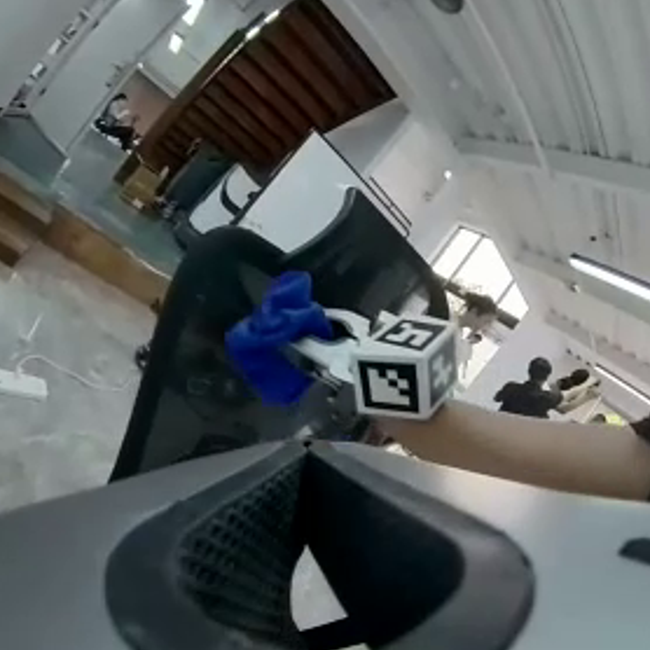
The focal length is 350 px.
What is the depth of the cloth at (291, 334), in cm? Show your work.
True span ≈ 12.2 cm
Endpoints: (248, 385), (316, 305)
Span in pixels = √((316 − 248)² + (385 − 305)²) = 105 px
Depth = focal length × true span ÷ span in pixels = 350 × 12.2 ÷ 105 = 40.7 cm
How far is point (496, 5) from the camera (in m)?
1.675
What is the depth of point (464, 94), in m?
2.651
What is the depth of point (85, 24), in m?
3.063
